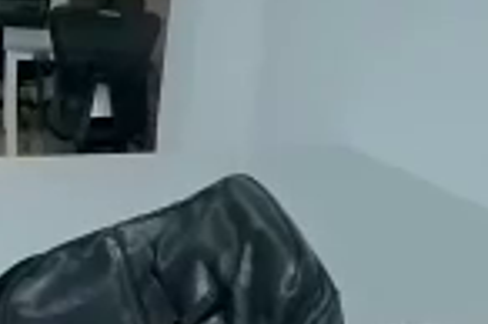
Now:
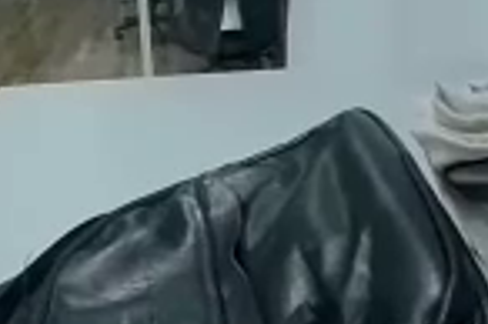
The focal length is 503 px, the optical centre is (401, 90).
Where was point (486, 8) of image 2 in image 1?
[342, 102]
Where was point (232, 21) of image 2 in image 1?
[102, 108]
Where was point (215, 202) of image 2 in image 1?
[130, 242]
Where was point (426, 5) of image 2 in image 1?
[289, 99]
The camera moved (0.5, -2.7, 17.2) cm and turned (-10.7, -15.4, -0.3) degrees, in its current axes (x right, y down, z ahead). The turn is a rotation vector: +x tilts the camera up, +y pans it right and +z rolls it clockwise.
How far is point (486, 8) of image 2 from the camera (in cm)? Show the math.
Match in image 1: (342, 102)
Lens distortion: small
Corrected for the turn = (342, 102) rotated by (10.7, 15.4, 0.3) degrees = (479, 7)
Shift in x = 479 - 486 = -7 px, too small to triangulate
Depth by eye ~ 117.8 cm
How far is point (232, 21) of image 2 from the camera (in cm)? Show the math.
Match in image 1: (102, 108)
Lens distortion: too large to triangulate
Depth by eye ~ 228.9 cm
